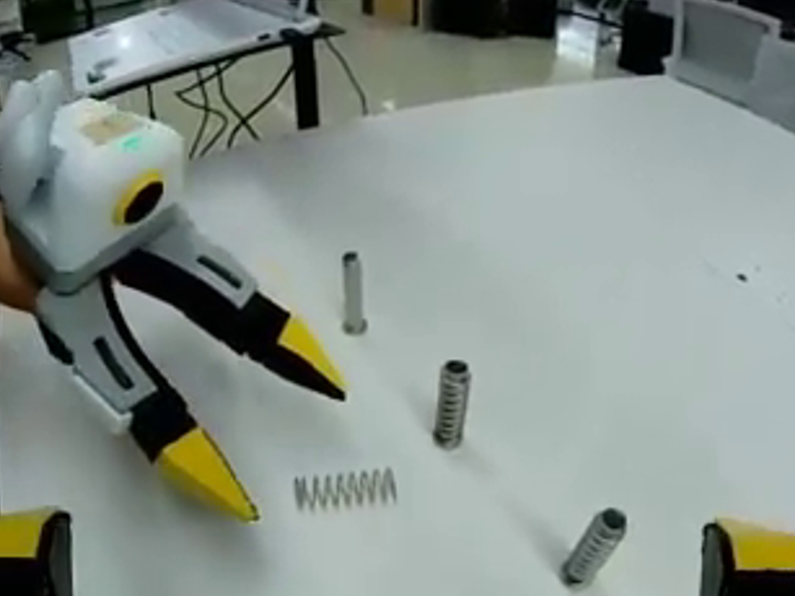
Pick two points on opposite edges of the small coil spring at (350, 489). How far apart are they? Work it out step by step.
Real size ≈ 5.1 cm
Edge pixels: (296, 493), (395, 486)
Size in the image = √((395 - 296)² + (493 - 486)²) = 99 px
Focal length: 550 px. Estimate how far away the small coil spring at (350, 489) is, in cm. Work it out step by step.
Depth = focal length × real size / size in the image = 550 × 5.1 / 99 = 28.3 cm
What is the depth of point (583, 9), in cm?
518.8
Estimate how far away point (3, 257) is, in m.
0.215
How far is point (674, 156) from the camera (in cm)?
63.2
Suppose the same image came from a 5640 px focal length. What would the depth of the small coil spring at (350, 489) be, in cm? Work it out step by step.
Depth = focal length × real size / size in the image = 5640 × 5.1 / 99 = 290.5 cm
